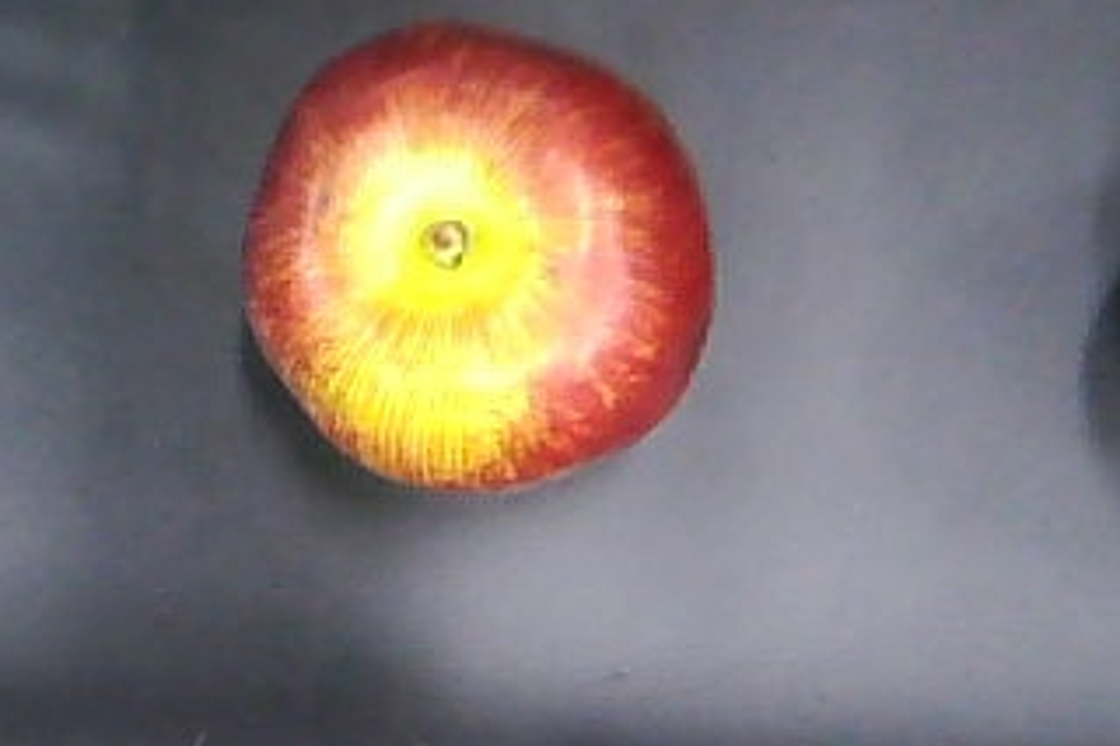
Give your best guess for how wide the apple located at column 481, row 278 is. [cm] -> 7.2 centimetres
